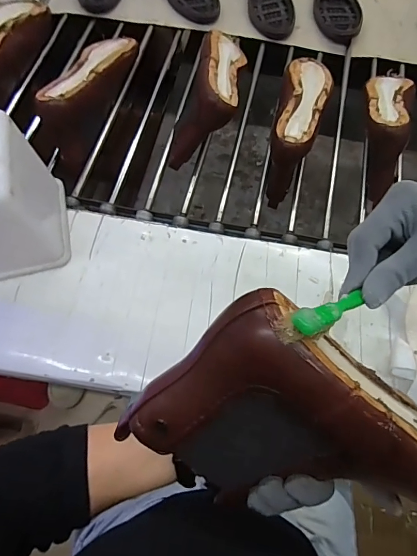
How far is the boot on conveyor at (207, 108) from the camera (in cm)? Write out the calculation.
Edge pixels: (220, 31), (176, 169)
Real size ≈ 24.9 cm
Apparent size = √((220 - 176)² + (169 - 31)²) = 145 px
Focal length ≈ 390 px
Distance = focal length · real size / apparent size = 390 · 24.9 / 145 = 67.0 cm
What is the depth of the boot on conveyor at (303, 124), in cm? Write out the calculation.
Edge pixels: (309, 58), (274, 209)
Real size ≈ 27.5 cm
Apparent size = √((309 - 274)² + (209 - 58)²) = 155 px
Distance = focal length · real size / apparent size = 390 · 27.5 / 155 = 69.2 cm
